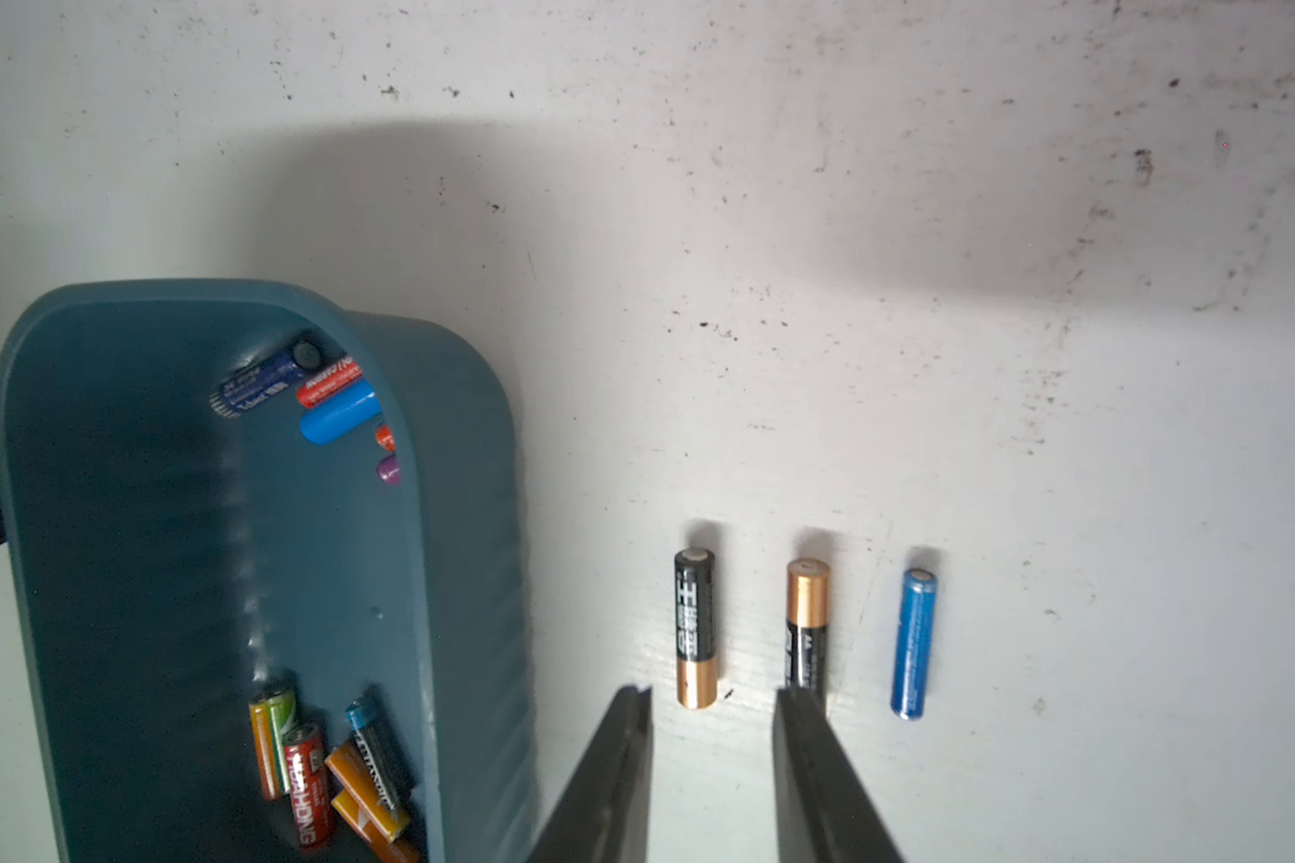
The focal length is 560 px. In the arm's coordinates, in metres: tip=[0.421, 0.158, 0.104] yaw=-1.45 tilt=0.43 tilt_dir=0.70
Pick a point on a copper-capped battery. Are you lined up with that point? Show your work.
Copper-capped battery: pixel (806, 573)
Where the gripper would land: (771, 528)
Gap right in the image ≈ 0.012 m
Gap up in the image ≈ -0.010 m
Image right, in the arm's axes = (cos(yaw), sin(yaw)) = (cos(-1.45), sin(-1.45)) = (0.121, -0.993)
Image up, in the arm's axes = (-sin(yaw), cos(yaw)) = (0.993, 0.121)
Move = gap right * image right + gap up * image up = 0.012 * (0.121, -0.993) + (-0.010) * (0.993, 0.121) = (-0.008, -0.013) m
Goal = tip + move = (0.421, 0.158) + (-0.008, -0.013) = (0.413, 0.145) m
Length of the move = sqrt((-0.008)^2 + (-0.013)^2) = 0.015 m
Lined up (within 0.02 m)? 0.015 < 0.02, so yes
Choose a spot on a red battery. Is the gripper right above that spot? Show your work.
Red battery: pixel (303, 743)
Where the gripper would land: (771, 528)
Gap right in the image ≈ -0.195 m
Gap up in the image ≈ -0.102 m
Image right, in the arm's axes = (cos(yaw), sin(yaw)) = (cos(-1.45), sin(-1.45)) = (0.121, -0.993)
Image up, in the arm's axes = (-sin(yaw), cos(yaw)) = (0.993, 0.121)
Move = gap right * image right + gap up * image up = -0.195 * (0.121, -0.993) + (-0.102) * (0.993, 0.121) = (-0.125, 0.181) m
Goal = tip + move = (0.421, 0.158) + (-0.125, 0.181) = (0.296, 0.339) m
Length of the move = sqrt((-0.125)^2 + 0.181^2) = 0.220 m
Lined up (within 0.02 m)? 0.220 >= 0.02, so no
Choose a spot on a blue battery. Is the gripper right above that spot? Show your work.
Blue battery: pixel (917, 611)
Where the gripper would land: (771, 528)
Gap right in the image ≈ 0.045 m
Gap up in the image ≈ -0.018 m
Image right, in the arm's axes = (cos(yaw), sin(yaw)) = (cos(-1.45), sin(-1.45)) = (0.121, -0.993)
Image up, in the arm's axes = (-sin(yaw), cos(yaw)) = (0.993, 0.121)
Move = gap right * image right + gap up * image up = 0.045 * (0.121, -0.993) + (-0.018) * (0.993, 0.121) = (-0.012, -0.047) m
Goal = tip + move = (0.421, 0.158) + (-0.012, -0.047) = (0.409, 0.111) m
Length of the move = sqrt((-0.012)^2 + (-0.047)^2) = 0.049 m
Lined up (within 0.02 m)? 0.049 >= 0.02, so no
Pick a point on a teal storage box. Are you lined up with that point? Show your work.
Teal storage box: pixel (221, 552)
Where the gripper would land: (771, 528)
Gap right in the image ≈ -0.232 m
Gap up in the image ≈ -0.027 m
Image right, in the arm's axes = (cos(yaw), sin(yaw)) = (cos(-1.45), sin(-1.45)) = (0.121, -0.993)
Image up, in the arm's axes = (-sin(yaw), cos(yaw)) = (0.993, 0.121)
Move = gap right * image right + gap up * image up = -0.232 * (0.121, -0.993) + (-0.027) * (0.993, 0.121) = (-0.055, 0.227) m
Goal = tip + move = (0.421, 0.158) + (-0.055, 0.227) = (0.366, 0.385) m
Length of the move = sqrt((-0.055)^2 + 0.227^2) = 0.234 m
Lined up (within 0.02 m)? 0.234 >= 0.02, so no
